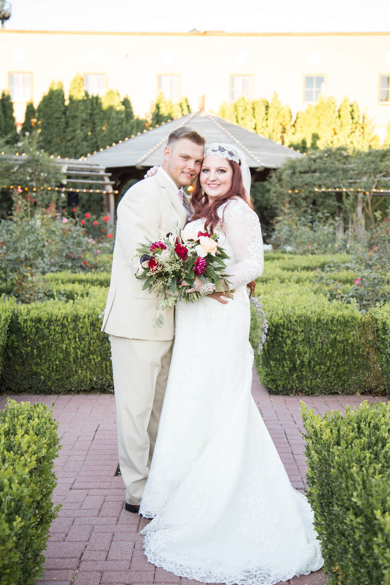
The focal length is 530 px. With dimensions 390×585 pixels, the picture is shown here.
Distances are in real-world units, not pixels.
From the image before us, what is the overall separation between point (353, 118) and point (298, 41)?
15.6 ft

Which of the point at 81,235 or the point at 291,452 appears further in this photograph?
the point at 81,235

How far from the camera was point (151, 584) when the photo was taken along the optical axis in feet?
8.02

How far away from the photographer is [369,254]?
782 centimetres

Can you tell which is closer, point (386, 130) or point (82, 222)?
point (82, 222)

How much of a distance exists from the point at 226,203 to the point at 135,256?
62 cm

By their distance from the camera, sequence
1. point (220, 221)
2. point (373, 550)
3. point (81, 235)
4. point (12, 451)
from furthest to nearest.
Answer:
1. point (81, 235)
2. point (220, 221)
3. point (12, 451)
4. point (373, 550)

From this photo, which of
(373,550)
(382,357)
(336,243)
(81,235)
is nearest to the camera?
(373,550)

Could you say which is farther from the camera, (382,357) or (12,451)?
(382,357)

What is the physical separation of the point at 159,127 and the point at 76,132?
411 centimetres

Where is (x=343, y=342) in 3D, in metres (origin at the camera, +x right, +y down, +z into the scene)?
(1.41, 0.47, 5.05)

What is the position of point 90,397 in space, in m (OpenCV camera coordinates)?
(-1.01, 1.02, 5.11)

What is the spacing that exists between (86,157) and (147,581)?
14.8 meters

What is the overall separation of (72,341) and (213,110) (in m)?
17.6

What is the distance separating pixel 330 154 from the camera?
15.1 meters

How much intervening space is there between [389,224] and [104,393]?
255 inches

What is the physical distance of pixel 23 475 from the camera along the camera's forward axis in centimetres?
199

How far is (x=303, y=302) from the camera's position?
17.9ft

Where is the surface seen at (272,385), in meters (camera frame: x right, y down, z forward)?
(0.75, 0.90, 5.12)

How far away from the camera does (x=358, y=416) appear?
8.60 ft

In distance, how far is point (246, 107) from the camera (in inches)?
728

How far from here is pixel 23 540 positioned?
1938 millimetres

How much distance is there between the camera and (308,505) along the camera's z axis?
3012 mm
